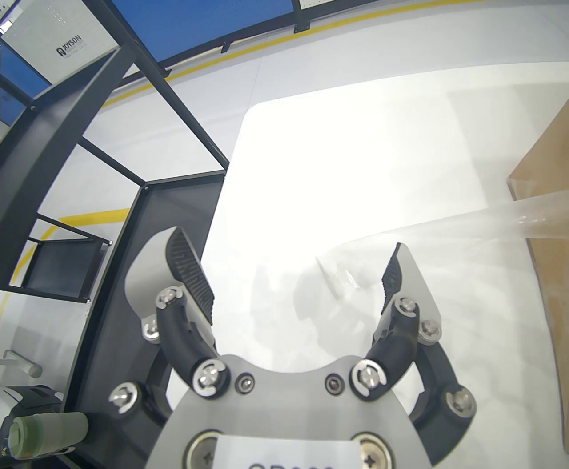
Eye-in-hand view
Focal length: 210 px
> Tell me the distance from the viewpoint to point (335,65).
about 54.2 inches
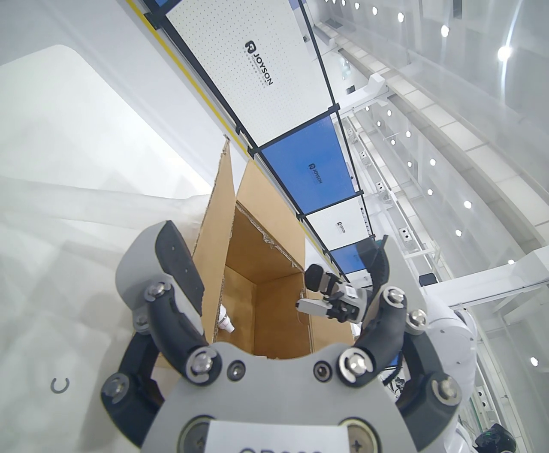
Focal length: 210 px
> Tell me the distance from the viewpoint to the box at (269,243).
about 17.7 inches
